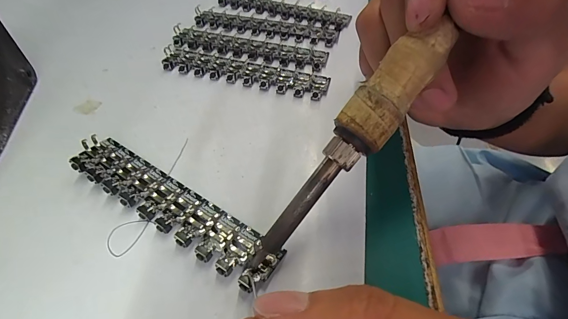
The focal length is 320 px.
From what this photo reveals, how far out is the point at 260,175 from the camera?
0.164 metres

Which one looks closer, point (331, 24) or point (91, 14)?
point (331, 24)

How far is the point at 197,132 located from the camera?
0.180m

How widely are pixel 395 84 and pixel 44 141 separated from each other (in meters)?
0.180

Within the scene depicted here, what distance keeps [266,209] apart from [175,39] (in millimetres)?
147

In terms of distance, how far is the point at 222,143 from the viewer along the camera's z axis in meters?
0.175

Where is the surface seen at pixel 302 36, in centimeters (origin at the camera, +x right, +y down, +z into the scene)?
(1.3, -8.9, 23.3)

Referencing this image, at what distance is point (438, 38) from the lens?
11.5 cm

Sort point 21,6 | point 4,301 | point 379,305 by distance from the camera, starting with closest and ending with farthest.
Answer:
1. point 379,305
2. point 4,301
3. point 21,6

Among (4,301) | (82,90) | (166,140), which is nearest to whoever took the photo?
(4,301)

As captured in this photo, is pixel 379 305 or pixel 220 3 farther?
pixel 220 3

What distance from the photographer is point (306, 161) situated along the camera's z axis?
0.549 ft

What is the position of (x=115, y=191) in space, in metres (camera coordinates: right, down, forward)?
(-0.077, 0.015, 0.149)

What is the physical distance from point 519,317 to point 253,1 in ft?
1.010

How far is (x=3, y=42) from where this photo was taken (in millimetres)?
181

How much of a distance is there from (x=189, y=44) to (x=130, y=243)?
0.146 m

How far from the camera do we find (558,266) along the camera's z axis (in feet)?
0.760

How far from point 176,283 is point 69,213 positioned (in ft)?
0.210

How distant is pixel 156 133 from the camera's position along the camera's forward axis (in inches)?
7.08

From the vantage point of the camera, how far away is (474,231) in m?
0.273

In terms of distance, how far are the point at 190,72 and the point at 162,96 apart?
0.025m

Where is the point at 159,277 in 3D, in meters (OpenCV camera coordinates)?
(-0.049, 0.047, 0.128)

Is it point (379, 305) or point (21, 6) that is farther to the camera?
point (21, 6)
